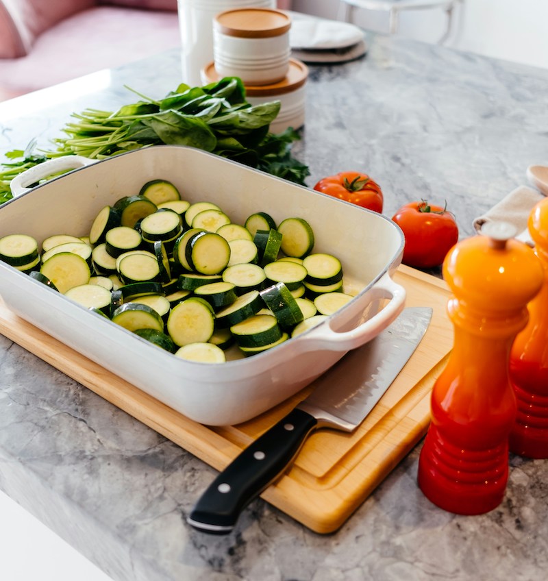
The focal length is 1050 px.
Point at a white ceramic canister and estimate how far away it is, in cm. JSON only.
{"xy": [277, 92], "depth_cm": 119.6}
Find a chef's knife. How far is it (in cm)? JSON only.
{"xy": [308, 416], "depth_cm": 80.3}
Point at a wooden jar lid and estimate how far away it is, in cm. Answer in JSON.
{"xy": [273, 88], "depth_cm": 119.0}
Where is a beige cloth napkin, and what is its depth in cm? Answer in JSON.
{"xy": [513, 211], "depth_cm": 104.9}
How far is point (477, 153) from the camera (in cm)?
120.0
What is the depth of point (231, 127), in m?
1.069
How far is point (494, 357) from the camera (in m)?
0.731
